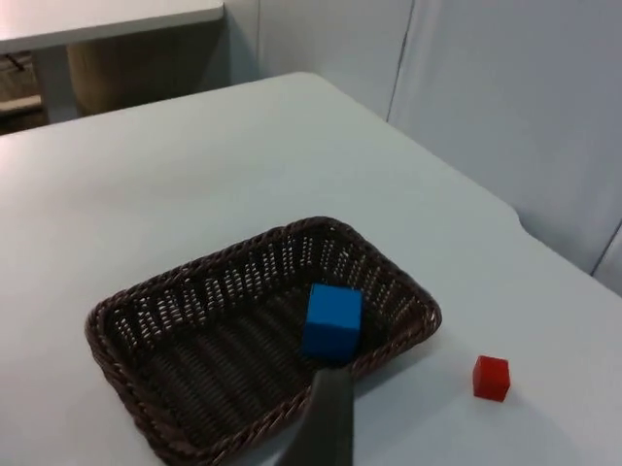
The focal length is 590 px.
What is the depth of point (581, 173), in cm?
73.6
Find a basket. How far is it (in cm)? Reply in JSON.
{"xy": [195, 347], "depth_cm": 57.7}
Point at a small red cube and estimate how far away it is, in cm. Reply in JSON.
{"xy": [491, 371], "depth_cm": 56.9}
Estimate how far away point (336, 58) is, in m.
1.028
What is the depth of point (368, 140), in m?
0.933
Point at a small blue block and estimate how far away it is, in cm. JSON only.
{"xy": [333, 311], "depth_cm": 55.6}
